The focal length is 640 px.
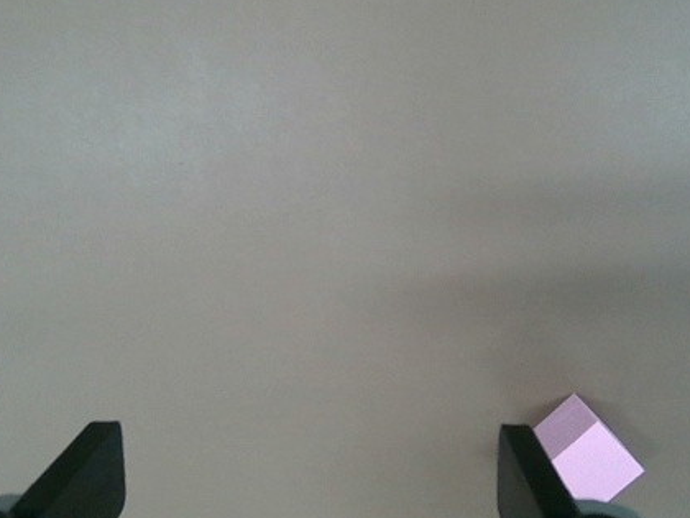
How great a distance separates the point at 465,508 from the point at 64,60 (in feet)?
1.832

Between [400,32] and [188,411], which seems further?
[188,411]

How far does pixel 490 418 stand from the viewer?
60.3 cm

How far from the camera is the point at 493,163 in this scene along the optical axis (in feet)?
1.854

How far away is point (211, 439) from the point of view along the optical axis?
0.617 meters

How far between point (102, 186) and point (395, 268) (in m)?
0.278

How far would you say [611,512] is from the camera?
0.120 metres

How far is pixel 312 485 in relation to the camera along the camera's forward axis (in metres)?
0.621

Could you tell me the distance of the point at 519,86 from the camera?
0.553 meters

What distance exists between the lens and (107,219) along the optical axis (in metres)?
0.586

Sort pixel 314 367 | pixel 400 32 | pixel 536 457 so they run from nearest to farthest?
pixel 536 457 → pixel 400 32 → pixel 314 367

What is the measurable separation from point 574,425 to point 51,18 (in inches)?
23.08

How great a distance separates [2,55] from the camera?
1.853ft

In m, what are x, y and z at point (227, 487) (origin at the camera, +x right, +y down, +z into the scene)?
(-0.113, 0.219, 0.624)

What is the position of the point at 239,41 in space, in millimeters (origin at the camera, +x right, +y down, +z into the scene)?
(-94, -193, 556)

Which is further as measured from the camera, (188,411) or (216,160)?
(188,411)

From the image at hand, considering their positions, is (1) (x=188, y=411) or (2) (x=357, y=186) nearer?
(2) (x=357, y=186)

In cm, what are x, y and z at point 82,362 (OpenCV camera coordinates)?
(-24.8, 9.7, 60.9)

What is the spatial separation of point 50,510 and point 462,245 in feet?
1.605

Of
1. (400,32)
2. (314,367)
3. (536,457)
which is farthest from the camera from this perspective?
(314,367)

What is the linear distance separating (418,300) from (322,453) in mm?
173

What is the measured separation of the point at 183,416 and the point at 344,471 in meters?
0.161

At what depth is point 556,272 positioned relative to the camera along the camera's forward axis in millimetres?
578
